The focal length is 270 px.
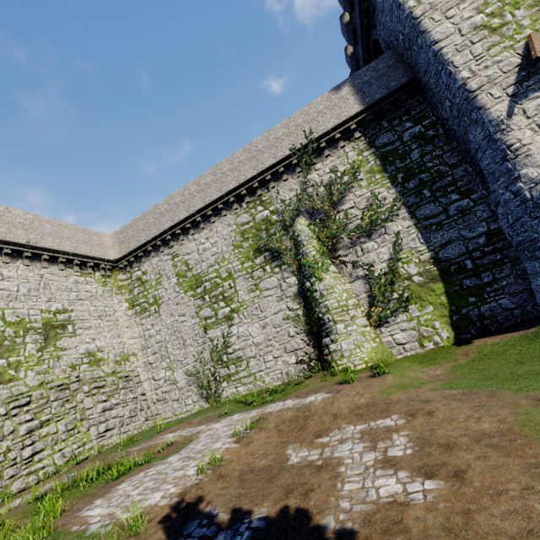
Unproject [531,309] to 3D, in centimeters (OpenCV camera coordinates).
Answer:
(1194, 179, 1230)

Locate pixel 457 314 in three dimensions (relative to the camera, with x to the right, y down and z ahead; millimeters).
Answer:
(9284, 2190, 13352)

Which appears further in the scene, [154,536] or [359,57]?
[359,57]

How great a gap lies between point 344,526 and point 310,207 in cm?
1474

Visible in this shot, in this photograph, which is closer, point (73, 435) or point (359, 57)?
point (73, 435)

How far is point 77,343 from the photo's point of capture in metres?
17.5

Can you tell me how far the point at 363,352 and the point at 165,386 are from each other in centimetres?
1416

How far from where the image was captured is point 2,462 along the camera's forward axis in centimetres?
1186

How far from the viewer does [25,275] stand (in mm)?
16562

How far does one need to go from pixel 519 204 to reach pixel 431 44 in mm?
8635

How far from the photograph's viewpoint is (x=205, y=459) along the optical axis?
8.27m

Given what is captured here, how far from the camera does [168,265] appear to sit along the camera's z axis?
20.9m

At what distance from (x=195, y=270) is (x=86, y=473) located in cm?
1230

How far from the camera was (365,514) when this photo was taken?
4.34 meters

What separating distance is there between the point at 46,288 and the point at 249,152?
1602 centimetres

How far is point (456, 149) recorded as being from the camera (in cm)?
1435

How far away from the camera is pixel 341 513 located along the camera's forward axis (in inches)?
178

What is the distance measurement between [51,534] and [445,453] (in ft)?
30.8

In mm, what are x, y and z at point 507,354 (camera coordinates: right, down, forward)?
(8900, 3177, 10117)

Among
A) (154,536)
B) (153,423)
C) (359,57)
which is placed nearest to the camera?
(154,536)

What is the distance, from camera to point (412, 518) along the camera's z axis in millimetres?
3930

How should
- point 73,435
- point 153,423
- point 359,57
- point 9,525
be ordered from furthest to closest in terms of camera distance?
point 359,57, point 153,423, point 73,435, point 9,525

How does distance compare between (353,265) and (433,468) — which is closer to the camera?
(433,468)
